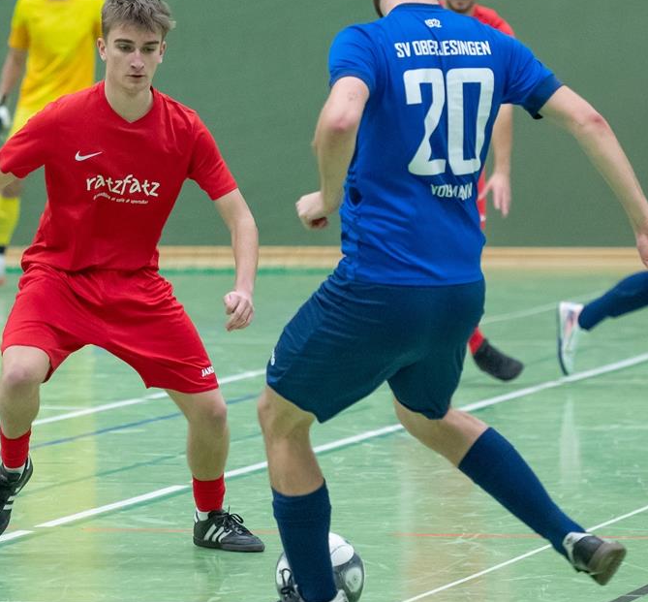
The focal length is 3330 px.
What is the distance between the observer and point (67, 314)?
11.2 metres

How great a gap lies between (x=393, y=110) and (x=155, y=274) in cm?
302

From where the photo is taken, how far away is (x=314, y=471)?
9128 millimetres

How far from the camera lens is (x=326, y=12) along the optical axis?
2909 centimetres

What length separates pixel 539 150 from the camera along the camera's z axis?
29.9 meters

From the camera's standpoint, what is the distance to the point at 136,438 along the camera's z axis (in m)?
15.3

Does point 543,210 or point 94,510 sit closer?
point 94,510

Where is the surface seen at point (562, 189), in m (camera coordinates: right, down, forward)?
(2.14, -1.00, 29.96)

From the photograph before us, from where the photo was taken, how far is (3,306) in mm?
24395

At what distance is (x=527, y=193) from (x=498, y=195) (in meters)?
12.4

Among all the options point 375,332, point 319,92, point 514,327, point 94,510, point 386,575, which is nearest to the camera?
point 375,332

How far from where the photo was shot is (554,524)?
930cm

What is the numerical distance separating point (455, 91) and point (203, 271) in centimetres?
2012

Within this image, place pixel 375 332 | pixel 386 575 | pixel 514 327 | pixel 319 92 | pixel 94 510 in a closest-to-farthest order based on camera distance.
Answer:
pixel 375 332 → pixel 386 575 → pixel 94 510 → pixel 514 327 → pixel 319 92

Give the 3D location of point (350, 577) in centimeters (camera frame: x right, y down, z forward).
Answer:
(8, 80, 962)

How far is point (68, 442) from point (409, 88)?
6692 millimetres

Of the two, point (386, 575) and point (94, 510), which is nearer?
point (386, 575)

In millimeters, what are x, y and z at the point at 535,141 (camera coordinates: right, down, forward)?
(1897, -1436, 29908)

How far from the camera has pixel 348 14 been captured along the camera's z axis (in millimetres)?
29080

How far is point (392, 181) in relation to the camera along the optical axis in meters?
8.80

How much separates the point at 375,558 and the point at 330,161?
2960 millimetres

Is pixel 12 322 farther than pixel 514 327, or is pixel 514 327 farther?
pixel 514 327

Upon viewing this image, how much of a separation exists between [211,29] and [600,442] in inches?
602
